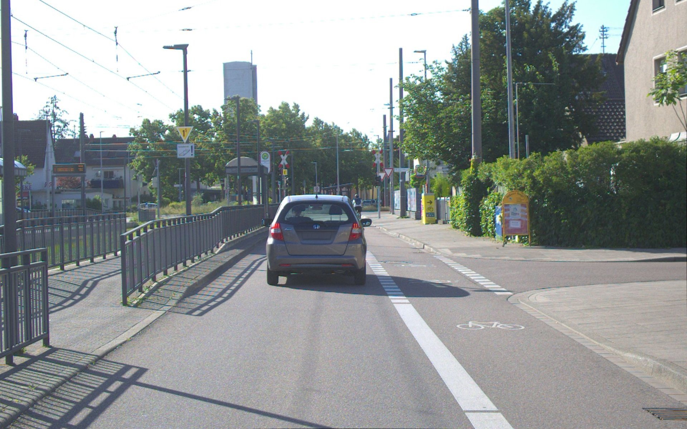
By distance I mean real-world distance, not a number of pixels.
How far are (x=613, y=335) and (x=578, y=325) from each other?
118 centimetres

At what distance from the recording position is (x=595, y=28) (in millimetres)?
48843

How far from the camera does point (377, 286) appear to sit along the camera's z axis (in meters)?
20.1

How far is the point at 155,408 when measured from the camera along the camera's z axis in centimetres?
881

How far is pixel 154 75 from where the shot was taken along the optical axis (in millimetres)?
40372

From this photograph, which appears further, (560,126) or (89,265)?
(560,126)

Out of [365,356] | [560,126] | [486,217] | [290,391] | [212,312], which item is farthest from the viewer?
[560,126]

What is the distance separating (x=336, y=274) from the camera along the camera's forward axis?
66.5 feet

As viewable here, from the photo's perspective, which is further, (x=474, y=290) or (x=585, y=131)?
(x=585, y=131)

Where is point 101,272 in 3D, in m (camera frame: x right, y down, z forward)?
(-4.25, 1.10, 21.74)

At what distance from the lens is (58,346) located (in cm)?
1200

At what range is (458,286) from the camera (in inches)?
799

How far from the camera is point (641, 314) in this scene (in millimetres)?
15032

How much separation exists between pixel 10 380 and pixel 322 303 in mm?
7820

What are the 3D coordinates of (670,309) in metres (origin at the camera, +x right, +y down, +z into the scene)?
(4.10, 1.23, 15.26)

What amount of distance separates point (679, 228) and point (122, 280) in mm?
15671

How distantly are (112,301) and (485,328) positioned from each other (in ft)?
18.8

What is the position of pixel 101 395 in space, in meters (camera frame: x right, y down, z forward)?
(-1.83, 1.41, 9.35)

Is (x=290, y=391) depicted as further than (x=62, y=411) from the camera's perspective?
Yes

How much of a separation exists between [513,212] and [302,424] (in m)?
24.7

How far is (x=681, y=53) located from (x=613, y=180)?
447 cm

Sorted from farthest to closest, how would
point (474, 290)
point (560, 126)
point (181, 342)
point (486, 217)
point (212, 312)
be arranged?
1. point (560, 126)
2. point (486, 217)
3. point (474, 290)
4. point (212, 312)
5. point (181, 342)

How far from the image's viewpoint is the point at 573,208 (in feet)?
104
